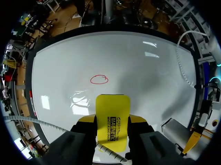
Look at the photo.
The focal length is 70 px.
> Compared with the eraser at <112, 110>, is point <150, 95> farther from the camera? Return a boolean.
True
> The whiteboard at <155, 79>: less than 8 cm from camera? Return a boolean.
False
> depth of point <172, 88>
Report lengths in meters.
0.199 m
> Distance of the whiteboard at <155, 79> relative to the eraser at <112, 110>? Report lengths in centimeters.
17.9 cm
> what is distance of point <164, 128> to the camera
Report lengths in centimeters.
14.3 cm
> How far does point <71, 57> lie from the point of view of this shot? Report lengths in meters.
0.194 m
